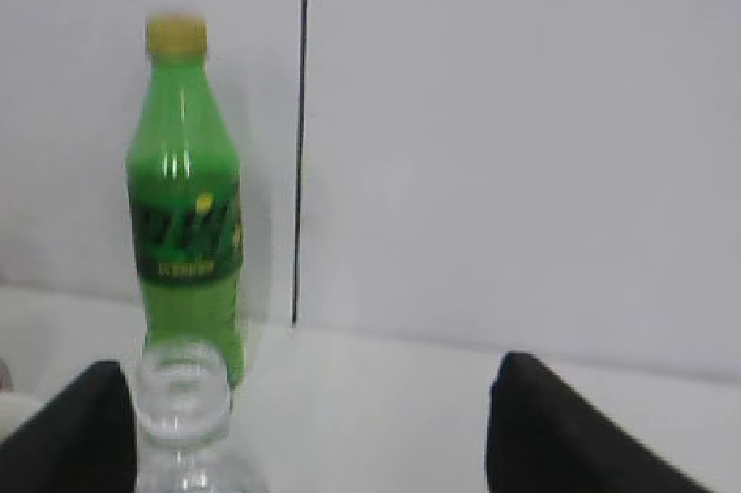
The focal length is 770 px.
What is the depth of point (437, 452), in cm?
39.8
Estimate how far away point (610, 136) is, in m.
0.43
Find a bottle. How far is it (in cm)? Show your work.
Location: (183, 169)
Endpoints: (129, 203), (238, 199)
Span in pixels = √((238 - 129)² + (203 - 199)²) = 109 px
True span ≈ 5.4 cm
Depth = focal length × true span / span in pixels = 770 × 5.4 / 109 = 38.1 cm
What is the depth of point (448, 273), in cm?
48.9
